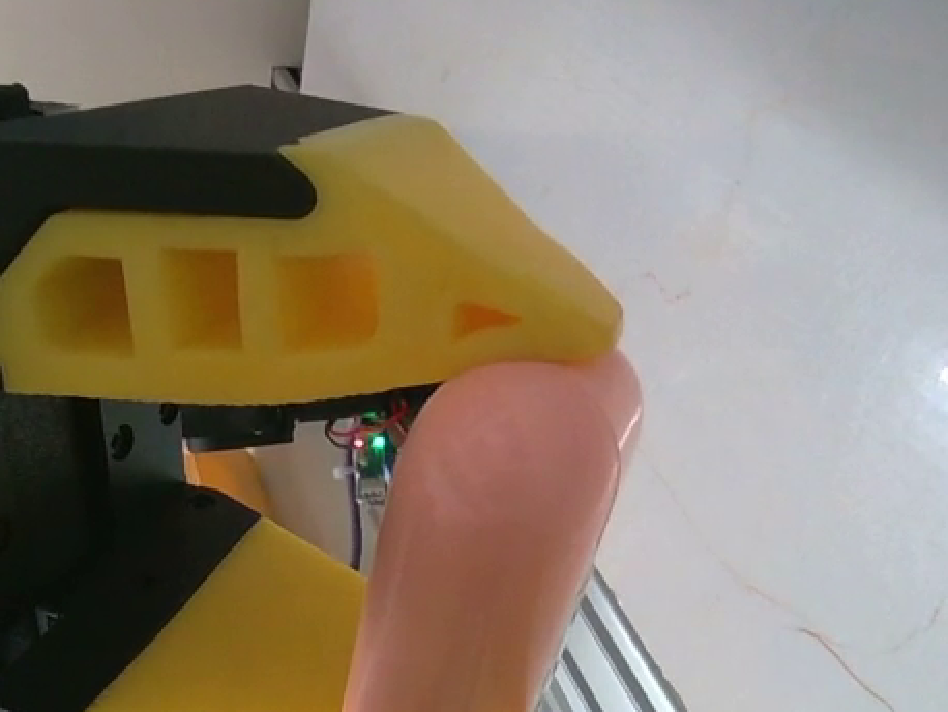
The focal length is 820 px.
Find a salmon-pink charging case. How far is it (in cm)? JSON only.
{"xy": [487, 568], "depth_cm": 7.7}
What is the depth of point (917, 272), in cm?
18.5
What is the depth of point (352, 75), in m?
0.496
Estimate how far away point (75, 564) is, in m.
0.138
